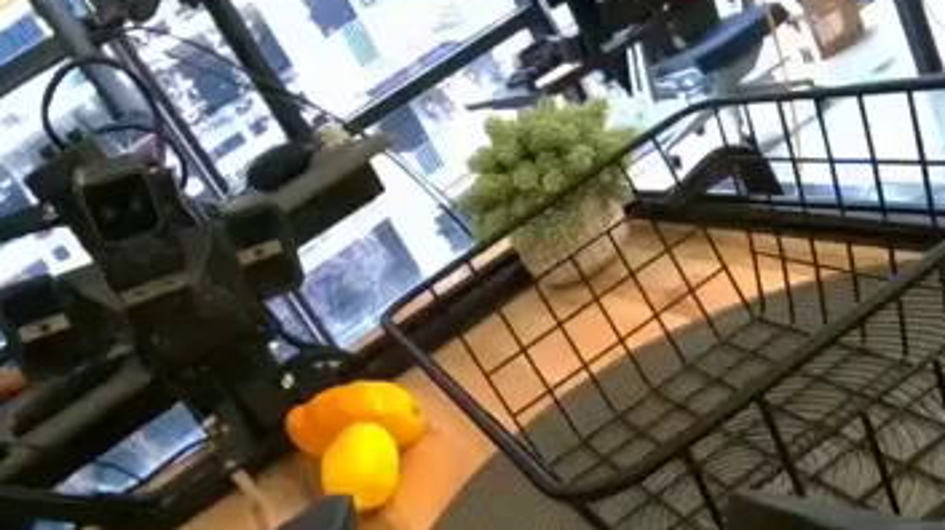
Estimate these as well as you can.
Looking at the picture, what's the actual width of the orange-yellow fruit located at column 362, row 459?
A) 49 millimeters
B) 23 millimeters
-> A) 49 millimeters
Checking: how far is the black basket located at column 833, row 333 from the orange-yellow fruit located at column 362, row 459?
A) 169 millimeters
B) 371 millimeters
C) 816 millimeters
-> B) 371 millimeters
